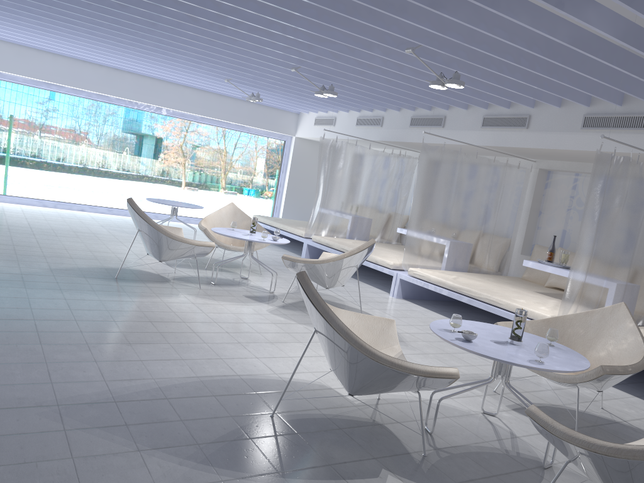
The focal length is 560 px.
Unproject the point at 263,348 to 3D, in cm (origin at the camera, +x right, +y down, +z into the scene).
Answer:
(-41, 74, 386)

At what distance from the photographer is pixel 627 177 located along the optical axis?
4818mm

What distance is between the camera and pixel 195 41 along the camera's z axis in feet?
19.8

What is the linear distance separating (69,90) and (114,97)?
70cm

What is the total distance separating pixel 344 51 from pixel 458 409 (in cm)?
357

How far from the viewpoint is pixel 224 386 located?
10.1ft

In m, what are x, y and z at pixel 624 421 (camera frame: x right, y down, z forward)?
(1.99, 1.19, 3.67)

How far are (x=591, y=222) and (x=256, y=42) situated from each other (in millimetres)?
3614

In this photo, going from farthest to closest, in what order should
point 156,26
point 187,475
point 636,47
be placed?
point 156,26 > point 636,47 > point 187,475

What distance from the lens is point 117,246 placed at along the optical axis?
22.4 ft

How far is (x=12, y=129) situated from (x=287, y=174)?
5.14 m

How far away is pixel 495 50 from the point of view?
454cm

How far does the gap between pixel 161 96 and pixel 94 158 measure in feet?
7.53

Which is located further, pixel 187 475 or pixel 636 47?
pixel 636 47

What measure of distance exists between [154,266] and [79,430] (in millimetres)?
3773

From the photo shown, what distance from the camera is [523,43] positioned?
4203 mm

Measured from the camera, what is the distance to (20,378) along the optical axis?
2734mm

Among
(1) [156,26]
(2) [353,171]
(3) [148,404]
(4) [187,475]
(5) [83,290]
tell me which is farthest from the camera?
(2) [353,171]

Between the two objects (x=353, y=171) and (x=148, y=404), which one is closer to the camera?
(x=148, y=404)

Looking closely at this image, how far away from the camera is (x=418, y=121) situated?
8.08 metres

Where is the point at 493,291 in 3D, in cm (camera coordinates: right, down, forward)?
(177, 52, 575)

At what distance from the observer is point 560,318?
13.0 feet

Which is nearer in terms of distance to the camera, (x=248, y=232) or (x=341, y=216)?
(x=248, y=232)
